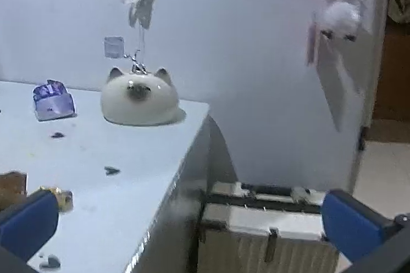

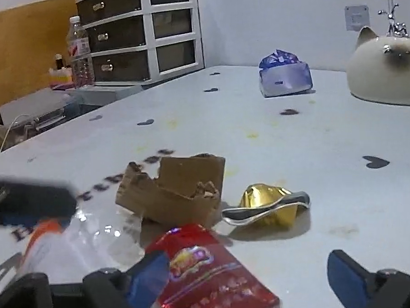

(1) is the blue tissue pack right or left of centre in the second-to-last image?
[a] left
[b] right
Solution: [a]
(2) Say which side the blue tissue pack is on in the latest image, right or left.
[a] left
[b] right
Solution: [b]
